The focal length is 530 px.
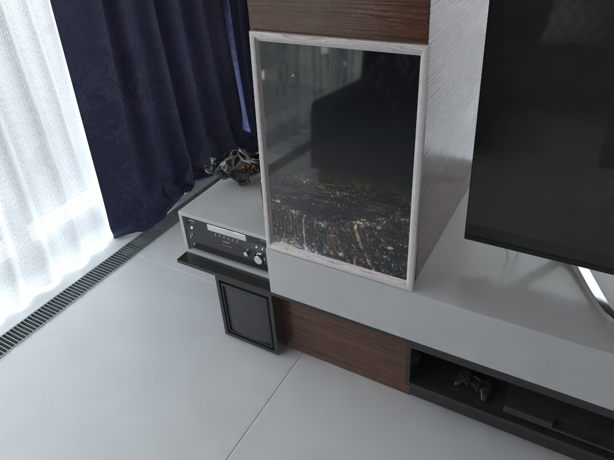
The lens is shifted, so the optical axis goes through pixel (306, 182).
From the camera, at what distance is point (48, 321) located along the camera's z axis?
7.32 ft

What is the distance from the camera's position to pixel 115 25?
2.49m

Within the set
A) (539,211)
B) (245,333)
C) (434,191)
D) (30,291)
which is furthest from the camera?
(30,291)

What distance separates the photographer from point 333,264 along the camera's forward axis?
1.63 meters

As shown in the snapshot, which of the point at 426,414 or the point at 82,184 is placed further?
the point at 82,184

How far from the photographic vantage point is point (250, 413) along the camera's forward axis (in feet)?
5.86

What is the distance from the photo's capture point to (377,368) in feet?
6.01

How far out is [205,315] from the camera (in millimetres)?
2209

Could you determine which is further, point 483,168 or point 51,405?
point 51,405

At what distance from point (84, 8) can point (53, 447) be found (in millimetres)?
1726

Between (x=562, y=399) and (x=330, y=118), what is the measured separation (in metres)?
0.98

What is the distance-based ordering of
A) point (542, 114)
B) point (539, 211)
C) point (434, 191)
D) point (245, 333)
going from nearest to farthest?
1. point (542, 114)
2. point (539, 211)
3. point (434, 191)
4. point (245, 333)

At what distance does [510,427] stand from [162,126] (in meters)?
2.17

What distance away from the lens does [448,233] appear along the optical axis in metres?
1.76

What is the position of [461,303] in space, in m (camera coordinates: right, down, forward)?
(0.43, 0.34, 1.47)

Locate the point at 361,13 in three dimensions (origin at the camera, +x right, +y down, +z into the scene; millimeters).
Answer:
(131, -404, 1262)

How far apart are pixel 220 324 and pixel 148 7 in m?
1.54

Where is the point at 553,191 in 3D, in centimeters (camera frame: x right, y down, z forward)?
(65, 2, 138)

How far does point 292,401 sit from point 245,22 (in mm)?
2191

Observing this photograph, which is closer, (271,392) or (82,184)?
(271,392)

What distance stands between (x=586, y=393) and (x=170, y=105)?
227cm

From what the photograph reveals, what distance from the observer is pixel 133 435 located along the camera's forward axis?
5.71ft

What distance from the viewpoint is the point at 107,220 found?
8.97 ft
